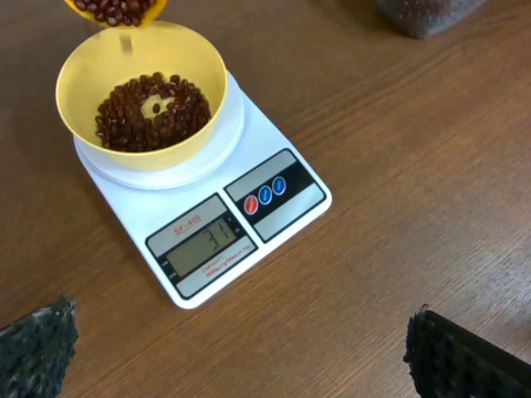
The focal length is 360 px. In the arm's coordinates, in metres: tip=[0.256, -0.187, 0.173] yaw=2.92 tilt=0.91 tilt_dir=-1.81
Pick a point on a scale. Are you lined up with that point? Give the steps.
Scale: pixel (224, 221)
Going straight down, the gripper lands at: (239, 357)
Error right in the image ~ -0.015 m
Error up in the image ~ 0.097 m
Image right, in the arm's axes = (cos(yaw), sin(yaw)) = (cos(2.92), sin(2.92)) = (-0.976, 0.220)
Image up, in the arm's axes = (-sin(yaw), cos(yaw)) = (-0.220, -0.976)
Move = error right * image right + error up * image up = -0.015 * (-0.976, 0.220) + 0.097 * (-0.220, -0.976) = (-0.007, -0.098) m
New position = tip + move = (0.256, -0.187) + (-0.007, -0.098) = (0.249, -0.285) m
Distance to move = sqrt((-0.007)**2 + (-0.098)**2) = 0.098 m
Lined up (within 0.02 m)? 0.098 >= 0.02, so no
